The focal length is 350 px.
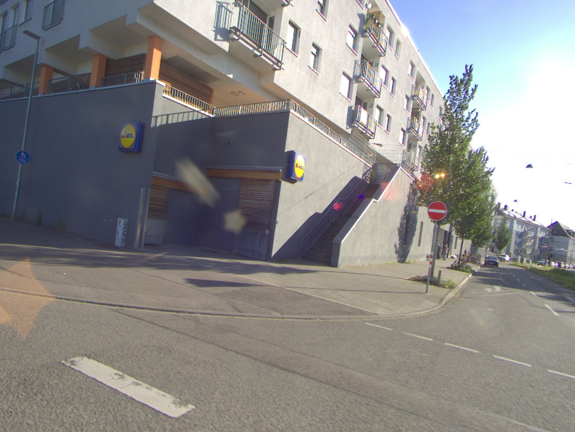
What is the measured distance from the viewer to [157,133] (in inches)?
486

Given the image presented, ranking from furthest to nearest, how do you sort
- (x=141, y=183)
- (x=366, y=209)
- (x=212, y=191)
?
(x=366, y=209), (x=212, y=191), (x=141, y=183)

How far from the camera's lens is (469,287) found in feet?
56.9

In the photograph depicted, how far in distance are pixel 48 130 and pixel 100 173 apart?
4.61m

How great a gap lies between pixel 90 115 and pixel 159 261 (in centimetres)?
760

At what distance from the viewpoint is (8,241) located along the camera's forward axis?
32.7ft

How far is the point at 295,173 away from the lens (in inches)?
533

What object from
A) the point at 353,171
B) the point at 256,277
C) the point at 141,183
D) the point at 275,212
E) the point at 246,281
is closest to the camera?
the point at 246,281

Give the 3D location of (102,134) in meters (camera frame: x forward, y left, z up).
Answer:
(13.44, 7.10, 2.99)

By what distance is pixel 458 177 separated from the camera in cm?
1437

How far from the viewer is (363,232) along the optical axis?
16608 mm

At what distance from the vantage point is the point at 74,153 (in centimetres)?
1425

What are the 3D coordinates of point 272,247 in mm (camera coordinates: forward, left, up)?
(13306, 556, -1142)

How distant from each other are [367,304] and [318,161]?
8357 millimetres

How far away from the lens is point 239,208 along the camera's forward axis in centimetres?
1427

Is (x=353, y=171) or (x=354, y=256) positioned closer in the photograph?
(x=354, y=256)

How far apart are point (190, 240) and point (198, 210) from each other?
1.28 metres

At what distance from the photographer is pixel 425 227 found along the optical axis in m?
31.0

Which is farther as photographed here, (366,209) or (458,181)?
(366,209)

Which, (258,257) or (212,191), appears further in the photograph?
(212,191)

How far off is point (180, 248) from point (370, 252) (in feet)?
30.5

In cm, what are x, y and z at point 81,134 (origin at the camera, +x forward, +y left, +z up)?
(1412, 829, 314)

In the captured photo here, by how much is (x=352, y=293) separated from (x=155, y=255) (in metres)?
6.20
